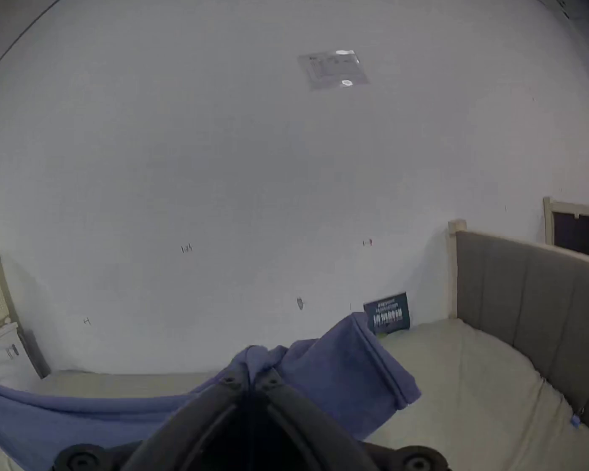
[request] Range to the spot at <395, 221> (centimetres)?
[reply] 79.7 cm
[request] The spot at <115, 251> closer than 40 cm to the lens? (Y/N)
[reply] N
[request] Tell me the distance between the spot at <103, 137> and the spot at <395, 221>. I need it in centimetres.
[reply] 116.2 cm
